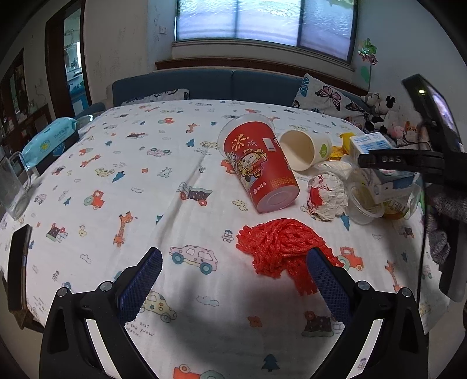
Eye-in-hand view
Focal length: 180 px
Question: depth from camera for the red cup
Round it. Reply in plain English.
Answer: That's 21 cm.

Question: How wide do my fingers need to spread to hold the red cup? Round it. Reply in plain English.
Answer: Something like 6 cm.

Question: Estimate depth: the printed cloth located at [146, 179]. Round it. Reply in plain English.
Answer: 26 cm or so.

